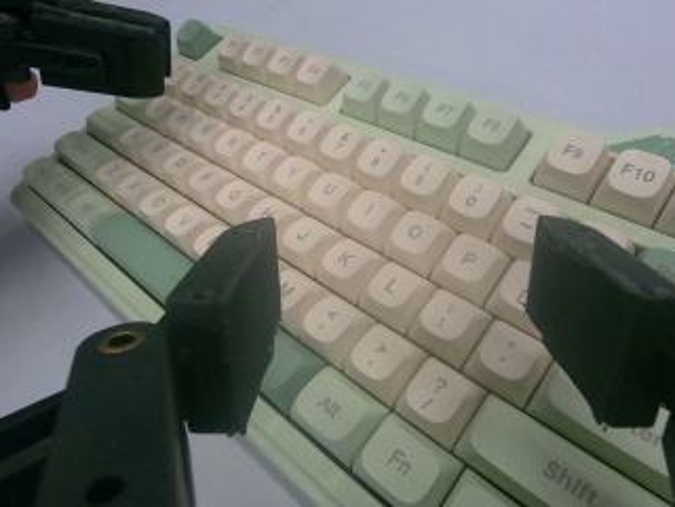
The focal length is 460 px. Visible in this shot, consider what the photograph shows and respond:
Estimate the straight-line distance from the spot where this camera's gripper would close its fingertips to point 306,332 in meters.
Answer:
0.039

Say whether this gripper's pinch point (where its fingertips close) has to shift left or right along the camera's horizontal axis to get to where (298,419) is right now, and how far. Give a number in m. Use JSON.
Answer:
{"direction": "left", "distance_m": 0.028}

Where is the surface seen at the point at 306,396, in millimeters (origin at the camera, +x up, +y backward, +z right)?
(-38, -125, -8)

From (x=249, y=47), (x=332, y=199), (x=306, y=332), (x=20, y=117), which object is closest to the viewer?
(x=306, y=332)

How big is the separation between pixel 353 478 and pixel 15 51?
0.166 meters

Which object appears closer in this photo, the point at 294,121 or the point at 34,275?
the point at 294,121

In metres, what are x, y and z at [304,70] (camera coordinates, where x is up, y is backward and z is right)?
(0.079, -0.199, -0.014)

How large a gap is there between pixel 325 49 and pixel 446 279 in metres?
0.198

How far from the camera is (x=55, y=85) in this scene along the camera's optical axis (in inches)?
6.88

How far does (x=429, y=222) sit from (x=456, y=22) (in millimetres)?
174

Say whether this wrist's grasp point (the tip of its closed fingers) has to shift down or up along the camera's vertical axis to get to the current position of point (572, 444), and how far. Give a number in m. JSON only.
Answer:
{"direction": "down", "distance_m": 0.038}

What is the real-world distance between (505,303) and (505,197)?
0.113 ft

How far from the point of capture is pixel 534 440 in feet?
0.335

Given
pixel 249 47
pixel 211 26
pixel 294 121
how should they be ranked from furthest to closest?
pixel 211 26, pixel 249 47, pixel 294 121

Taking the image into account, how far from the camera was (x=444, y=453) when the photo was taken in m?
0.109

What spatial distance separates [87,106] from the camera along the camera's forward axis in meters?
0.305

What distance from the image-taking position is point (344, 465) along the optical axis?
0.118 m

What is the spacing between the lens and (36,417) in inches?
2.73

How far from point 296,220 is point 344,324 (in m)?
0.046

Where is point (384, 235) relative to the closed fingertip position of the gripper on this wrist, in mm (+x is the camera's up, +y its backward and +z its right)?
(12, -37, -2)

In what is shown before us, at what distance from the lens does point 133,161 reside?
21.5 cm

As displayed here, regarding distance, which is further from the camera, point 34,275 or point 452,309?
point 34,275

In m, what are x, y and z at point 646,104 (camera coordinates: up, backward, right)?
(0.064, -0.187, 0.133)

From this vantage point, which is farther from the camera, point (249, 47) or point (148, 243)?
point (249, 47)

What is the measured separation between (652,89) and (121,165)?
23.6 centimetres

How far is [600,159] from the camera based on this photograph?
0.130 meters

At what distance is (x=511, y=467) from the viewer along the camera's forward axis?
0.100 metres
